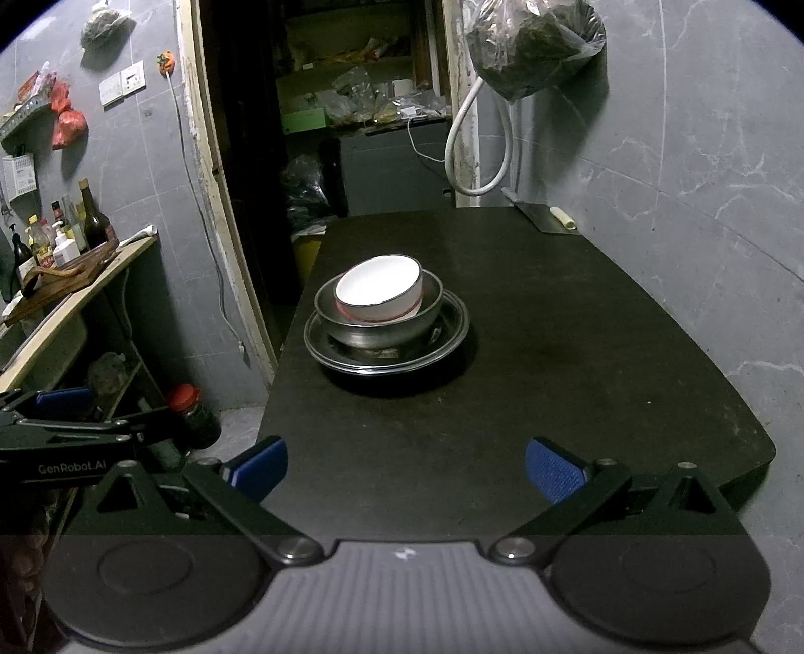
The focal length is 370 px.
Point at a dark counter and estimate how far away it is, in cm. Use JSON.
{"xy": [553, 352], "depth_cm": 35.8}
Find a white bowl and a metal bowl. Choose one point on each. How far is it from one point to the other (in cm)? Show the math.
White bowl: at (380, 292), depth ≈ 33.8 cm
Metal bowl: at (387, 322), depth ≈ 34.0 cm
Difference across the image ≈ 2.8 cm
Depth difference = 34.0 − 33.8 = 0.2 cm
Total distance = √(difference across the image² + depth difference²) = √(2.8² + 0.2²) = 2.8 cm
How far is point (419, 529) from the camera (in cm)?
22.3
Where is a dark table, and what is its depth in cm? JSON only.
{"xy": [578, 352], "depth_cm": 35.5}
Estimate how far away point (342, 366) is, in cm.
31.6
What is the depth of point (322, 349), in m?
0.346
